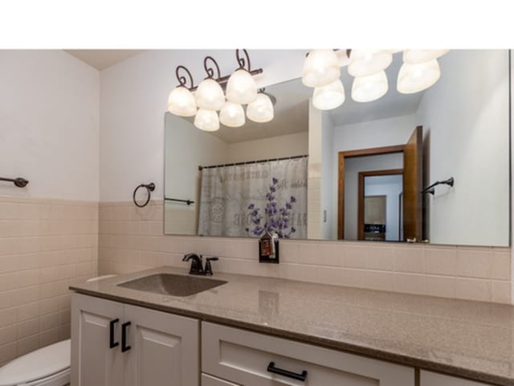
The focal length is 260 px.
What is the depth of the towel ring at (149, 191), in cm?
184.5
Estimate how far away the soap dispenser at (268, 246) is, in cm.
139.2
